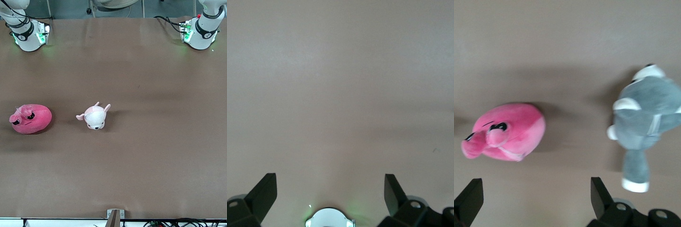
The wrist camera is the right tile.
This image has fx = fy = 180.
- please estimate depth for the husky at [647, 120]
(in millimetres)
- roughly 324 millimetres
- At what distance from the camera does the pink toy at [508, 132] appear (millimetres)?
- roughly 373 millimetres
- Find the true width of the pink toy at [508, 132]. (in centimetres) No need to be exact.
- roughly 17 centimetres
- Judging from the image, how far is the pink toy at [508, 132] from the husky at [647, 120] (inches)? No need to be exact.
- roughly 10 inches
